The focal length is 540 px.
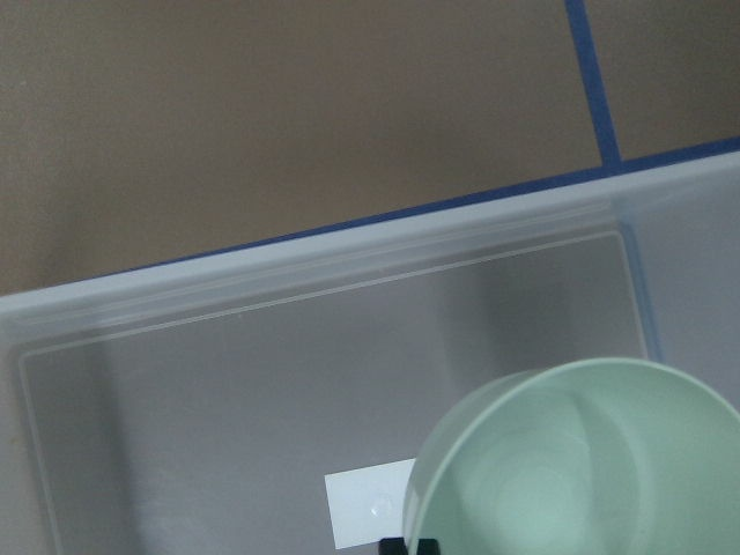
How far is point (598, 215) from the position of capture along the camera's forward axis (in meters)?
0.269

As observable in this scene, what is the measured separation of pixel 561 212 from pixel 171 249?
0.619 ft

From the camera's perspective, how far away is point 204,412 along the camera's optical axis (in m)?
0.249

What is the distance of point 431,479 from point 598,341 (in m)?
0.150

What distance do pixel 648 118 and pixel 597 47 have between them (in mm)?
44

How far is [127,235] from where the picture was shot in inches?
9.80

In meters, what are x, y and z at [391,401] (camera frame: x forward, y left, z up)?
(0.257, -0.010, -0.058)

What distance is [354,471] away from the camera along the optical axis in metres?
0.254

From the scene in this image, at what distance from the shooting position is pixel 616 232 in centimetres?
27.1

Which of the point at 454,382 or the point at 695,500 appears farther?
the point at 454,382

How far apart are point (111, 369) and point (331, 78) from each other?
171 mm

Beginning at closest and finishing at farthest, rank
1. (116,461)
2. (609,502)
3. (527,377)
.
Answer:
(527,377) < (609,502) < (116,461)

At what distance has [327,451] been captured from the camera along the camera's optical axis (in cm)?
25.4

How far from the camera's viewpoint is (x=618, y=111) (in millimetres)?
273

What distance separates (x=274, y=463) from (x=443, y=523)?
90mm

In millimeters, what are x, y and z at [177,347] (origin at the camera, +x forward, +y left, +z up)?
(249, 89, -31)

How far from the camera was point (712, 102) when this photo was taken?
278 millimetres

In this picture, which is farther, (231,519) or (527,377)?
(231,519)

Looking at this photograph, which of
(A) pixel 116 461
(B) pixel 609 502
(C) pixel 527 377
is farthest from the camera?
(A) pixel 116 461

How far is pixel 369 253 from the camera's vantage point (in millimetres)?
258

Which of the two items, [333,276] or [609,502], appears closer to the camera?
[609,502]

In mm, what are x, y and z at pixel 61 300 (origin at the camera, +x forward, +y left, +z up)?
(149, 86, -5)

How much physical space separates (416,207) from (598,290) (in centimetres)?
10.0
